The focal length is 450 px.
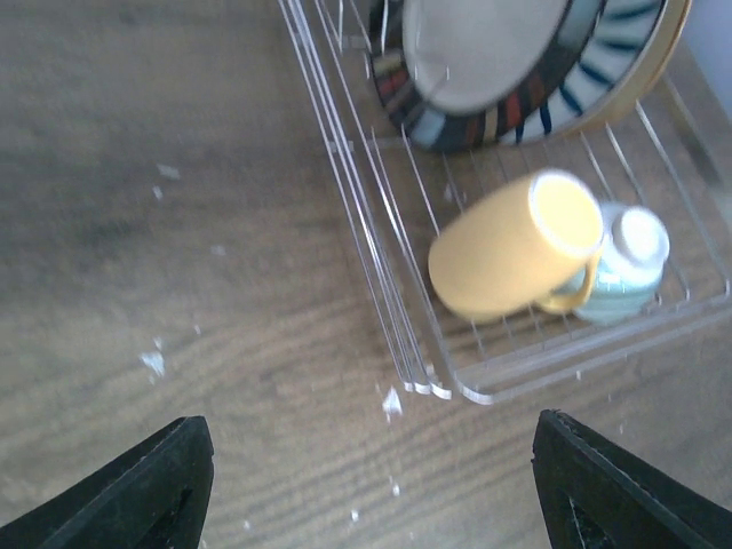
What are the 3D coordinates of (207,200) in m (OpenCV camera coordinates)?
(-0.121, -0.057, 0.330)

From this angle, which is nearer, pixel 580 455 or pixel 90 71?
pixel 580 455

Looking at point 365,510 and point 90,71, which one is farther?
point 90,71

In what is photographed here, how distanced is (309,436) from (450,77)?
0.943 feet

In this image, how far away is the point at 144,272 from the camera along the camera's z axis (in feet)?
0.98

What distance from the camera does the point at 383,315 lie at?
0.35 metres

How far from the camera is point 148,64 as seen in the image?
352 mm

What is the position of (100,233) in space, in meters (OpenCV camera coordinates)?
(-0.181, -0.030, 0.297)

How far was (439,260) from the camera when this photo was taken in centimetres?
31.9

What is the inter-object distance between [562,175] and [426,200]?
14.0 centimetres

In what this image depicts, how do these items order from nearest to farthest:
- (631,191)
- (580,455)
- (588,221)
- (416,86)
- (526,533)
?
(580,455), (588,221), (526,533), (416,86), (631,191)

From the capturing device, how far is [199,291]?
0.31 meters

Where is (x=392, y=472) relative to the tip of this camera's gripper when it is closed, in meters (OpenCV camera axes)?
(0.015, 0.100, 0.214)

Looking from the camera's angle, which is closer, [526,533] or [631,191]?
[526,533]

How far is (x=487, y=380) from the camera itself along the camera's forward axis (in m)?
0.36

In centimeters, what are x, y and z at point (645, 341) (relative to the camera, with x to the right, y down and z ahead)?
(26.1, 6.0, 42.1)

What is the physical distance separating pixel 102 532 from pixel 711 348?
554 mm

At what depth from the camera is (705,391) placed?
1.417 feet

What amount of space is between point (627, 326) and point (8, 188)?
51.0cm

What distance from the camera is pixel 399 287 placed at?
358mm

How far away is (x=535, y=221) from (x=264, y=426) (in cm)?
21.1

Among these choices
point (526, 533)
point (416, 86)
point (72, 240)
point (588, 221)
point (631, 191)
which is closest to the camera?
point (588, 221)

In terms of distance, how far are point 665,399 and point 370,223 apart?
0.32m

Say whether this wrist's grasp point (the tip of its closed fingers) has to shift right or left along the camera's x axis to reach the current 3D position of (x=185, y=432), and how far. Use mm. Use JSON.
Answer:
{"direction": "left", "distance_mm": 37}

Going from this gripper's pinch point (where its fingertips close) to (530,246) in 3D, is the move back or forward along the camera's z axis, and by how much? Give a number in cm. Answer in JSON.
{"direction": "forward", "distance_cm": 16.5}

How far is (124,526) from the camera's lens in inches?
2.68

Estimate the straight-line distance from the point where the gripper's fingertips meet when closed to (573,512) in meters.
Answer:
0.04
